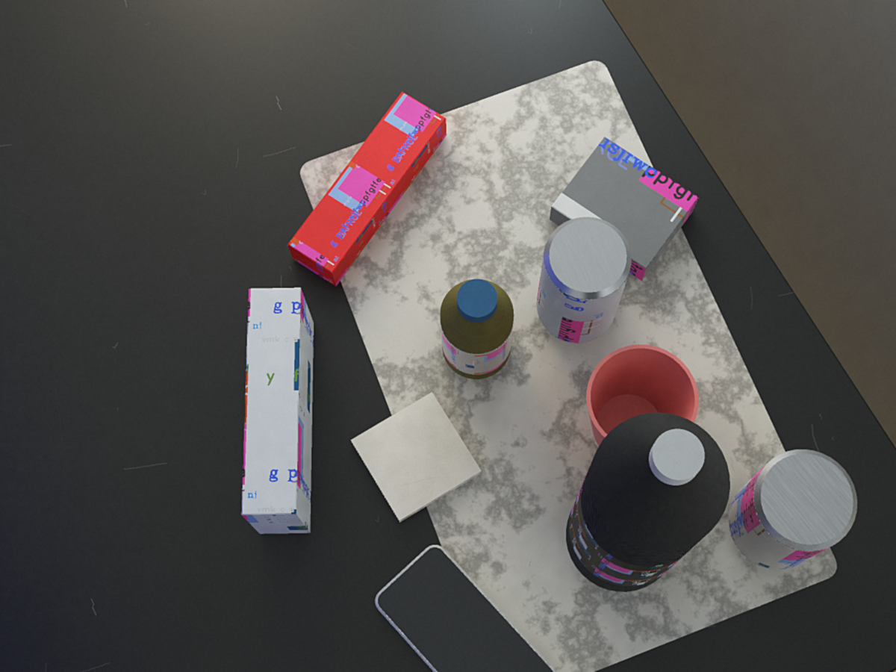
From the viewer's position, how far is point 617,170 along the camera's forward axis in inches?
44.94

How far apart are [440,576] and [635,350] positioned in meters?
0.23

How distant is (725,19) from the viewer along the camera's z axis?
1.76 metres

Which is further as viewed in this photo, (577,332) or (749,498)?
(577,332)

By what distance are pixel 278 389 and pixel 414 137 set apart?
0.851ft

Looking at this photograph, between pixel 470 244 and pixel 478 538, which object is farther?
pixel 470 244

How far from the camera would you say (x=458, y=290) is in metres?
1.04

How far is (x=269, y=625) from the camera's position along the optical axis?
1.07 m

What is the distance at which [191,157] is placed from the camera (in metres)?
1.19

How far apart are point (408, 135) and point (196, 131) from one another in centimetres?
19.1

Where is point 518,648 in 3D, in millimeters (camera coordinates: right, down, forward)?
(54, 241, 1051)

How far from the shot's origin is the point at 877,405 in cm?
190.9

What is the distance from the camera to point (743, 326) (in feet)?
3.72

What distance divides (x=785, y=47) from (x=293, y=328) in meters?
0.87

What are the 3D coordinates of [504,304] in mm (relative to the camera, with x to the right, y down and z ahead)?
(43, -24, 1036)

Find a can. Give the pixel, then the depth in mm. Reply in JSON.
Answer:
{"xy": [582, 278], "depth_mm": 1017}

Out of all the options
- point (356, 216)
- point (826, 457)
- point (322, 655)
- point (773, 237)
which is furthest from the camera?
point (773, 237)

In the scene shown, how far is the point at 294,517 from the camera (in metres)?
1.01
